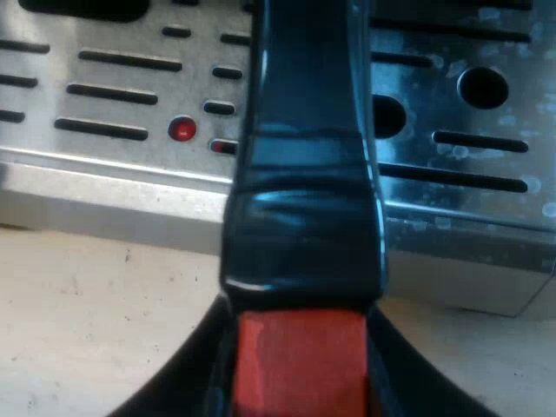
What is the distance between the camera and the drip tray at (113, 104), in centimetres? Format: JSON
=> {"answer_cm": 20.4}
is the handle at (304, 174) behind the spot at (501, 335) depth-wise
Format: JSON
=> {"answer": false}
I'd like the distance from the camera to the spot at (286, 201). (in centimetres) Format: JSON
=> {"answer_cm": 9.1}
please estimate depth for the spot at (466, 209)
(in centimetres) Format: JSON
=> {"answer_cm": 18.4}
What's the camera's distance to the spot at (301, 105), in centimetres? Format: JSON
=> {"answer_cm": 9.8}
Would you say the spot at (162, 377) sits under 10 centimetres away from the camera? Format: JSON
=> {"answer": true}
